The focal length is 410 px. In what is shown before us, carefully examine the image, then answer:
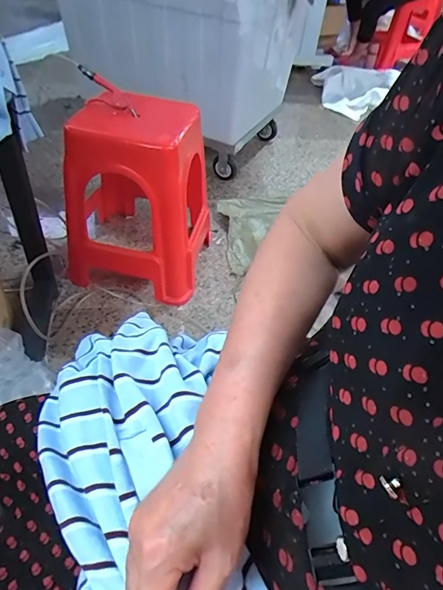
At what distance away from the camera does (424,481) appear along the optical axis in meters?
0.17

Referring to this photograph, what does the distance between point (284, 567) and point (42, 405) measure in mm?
302

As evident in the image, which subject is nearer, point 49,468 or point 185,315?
point 49,468

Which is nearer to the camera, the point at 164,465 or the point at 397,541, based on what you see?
the point at 397,541

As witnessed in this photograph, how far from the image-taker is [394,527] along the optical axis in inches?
7.47

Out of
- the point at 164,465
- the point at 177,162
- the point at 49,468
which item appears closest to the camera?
the point at 164,465

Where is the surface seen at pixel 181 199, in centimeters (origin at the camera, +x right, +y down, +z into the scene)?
(-11.6, -27.8, 119.6)

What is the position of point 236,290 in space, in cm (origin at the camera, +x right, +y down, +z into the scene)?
(5.1, -1.5, 142.2)

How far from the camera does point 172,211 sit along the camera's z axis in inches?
46.98

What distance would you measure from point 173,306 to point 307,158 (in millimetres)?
1298

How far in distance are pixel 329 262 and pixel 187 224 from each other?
988mm

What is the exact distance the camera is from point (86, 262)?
4.363 feet

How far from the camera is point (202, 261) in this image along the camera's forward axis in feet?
4.98

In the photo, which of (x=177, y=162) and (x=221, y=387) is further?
(x=177, y=162)

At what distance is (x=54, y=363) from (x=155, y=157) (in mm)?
627

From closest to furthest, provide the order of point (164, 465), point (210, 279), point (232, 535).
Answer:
point (232, 535) < point (164, 465) < point (210, 279)

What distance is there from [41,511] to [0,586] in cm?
6.4

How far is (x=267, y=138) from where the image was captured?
7.385 feet

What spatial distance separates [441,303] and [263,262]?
167 millimetres

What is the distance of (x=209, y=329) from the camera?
130.2 cm

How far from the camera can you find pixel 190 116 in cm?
118.4

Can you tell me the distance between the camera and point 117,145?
43.23 inches

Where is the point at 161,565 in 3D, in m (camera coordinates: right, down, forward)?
(-0.032, 0.143, 0.218)
